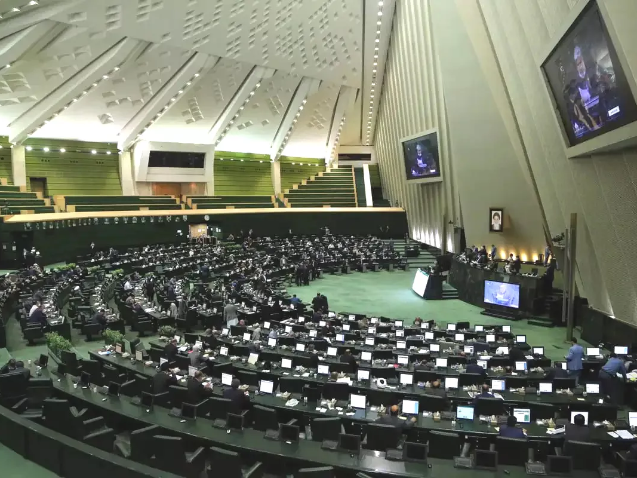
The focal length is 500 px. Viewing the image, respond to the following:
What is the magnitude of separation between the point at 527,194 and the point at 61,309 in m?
17.9

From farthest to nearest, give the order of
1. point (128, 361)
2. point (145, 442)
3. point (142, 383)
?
1. point (128, 361)
2. point (142, 383)
3. point (145, 442)

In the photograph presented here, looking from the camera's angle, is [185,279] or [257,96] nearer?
[185,279]

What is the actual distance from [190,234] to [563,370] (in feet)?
91.8

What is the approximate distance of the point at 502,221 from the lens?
21.0 m

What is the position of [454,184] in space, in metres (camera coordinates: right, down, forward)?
(7.25, -2.89, 26.61)

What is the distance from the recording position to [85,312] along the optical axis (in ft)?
52.0

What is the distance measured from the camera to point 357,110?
1648 inches

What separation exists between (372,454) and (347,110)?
37400 mm

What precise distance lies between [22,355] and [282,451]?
957cm

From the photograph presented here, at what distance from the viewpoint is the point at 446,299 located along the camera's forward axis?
21.2 meters

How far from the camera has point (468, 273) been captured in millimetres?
20440

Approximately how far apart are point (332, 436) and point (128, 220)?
87.2 ft

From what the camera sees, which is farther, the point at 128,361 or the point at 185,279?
the point at 185,279

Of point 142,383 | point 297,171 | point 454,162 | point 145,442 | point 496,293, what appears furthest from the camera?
point 297,171

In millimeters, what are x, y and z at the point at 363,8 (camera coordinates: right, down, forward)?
(2702, -13945, 29960)

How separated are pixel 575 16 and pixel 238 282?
1501 cm

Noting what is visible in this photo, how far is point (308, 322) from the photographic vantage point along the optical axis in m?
15.2

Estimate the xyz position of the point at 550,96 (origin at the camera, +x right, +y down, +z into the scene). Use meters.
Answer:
(5.96, -3.66, 12.80)

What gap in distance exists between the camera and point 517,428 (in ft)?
22.6

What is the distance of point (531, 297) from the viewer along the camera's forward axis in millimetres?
17582

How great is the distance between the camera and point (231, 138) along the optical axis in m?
39.4

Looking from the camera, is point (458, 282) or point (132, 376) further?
point (458, 282)
